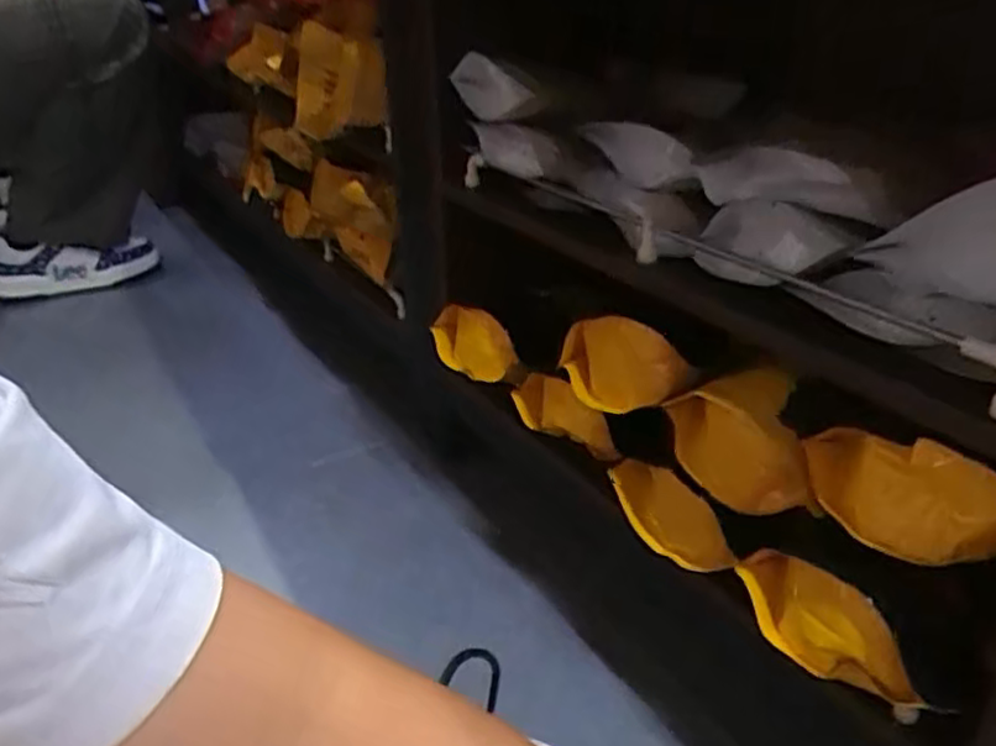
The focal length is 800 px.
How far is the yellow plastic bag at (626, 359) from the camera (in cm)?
58.1
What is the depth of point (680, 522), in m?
0.567
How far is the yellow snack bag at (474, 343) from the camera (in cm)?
77.3
